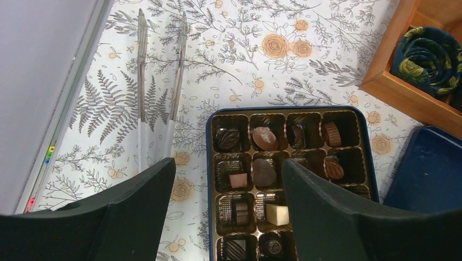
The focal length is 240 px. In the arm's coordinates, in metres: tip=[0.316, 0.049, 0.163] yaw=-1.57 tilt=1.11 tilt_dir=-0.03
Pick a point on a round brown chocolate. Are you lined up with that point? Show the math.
Round brown chocolate: at (334, 169)
Where the gripper would land if lowered straight down: (222, 174)
Gap right in the image ≈ 0.130 m
Gap up in the image ≈ 0.006 m
Image right, in the arm's axes = (cos(yaw), sin(yaw)) = (cos(-1.57), sin(-1.57)) = (0.001, -1.000)
Image up, in the arm's axes = (-sin(yaw), cos(yaw)) = (1.000, 0.001)
Move = gap right × image right + gap up × image up = 0.130 × (0.001, -1.000) + 0.006 × (1.000, 0.001) = (0.006, -0.130) m
Goal = tip + move = (0.316, 0.049) + (0.006, -0.130) = (0.322, -0.081) m
Length of the move = √(0.006² + (-0.130)²) = 0.130 m
Lined up (within 0.02 m)? 0.130 ≥ 0.02, so no
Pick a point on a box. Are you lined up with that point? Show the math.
Box: at (425, 13)
Where the gripper would land if lowered straight down: (222, 174)
Gap right in the image ≈ 0.310 m
Gap up in the image ≈ 0.249 m
Image right, in the arm's axes = (cos(yaw), sin(yaw)) = (cos(-1.57), sin(-1.57)) = (0.001, -1.000)
Image up, in the arm's axes = (-sin(yaw), cos(yaw)) = (1.000, 0.001)
Move = gap right × image right + gap up × image up = 0.310 × (0.001, -1.000) + 0.249 × (1.000, 0.001) = (0.249, -0.310) m
Goal = tip + move = (0.316, 0.049) + (0.249, -0.310) = (0.565, -0.261) m
Length of the move = √(0.249² + (-0.310)²) = 0.398 m
Lined up (within 0.02 m)? 0.398 ≥ 0.02, so no
